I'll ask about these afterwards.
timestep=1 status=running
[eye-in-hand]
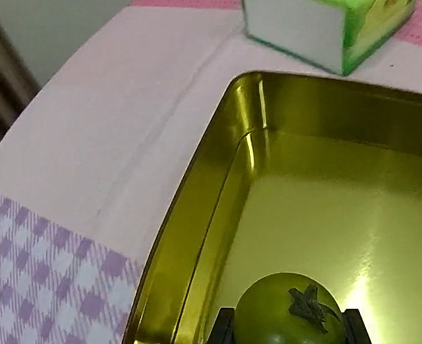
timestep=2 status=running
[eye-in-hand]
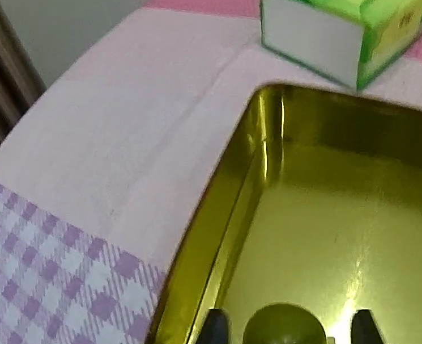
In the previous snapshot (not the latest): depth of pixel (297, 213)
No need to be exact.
7 in
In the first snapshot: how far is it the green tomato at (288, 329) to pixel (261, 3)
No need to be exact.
9 in
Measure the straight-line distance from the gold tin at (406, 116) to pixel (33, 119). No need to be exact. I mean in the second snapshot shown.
12 in
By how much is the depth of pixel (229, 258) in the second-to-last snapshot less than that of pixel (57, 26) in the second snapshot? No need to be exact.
23 in
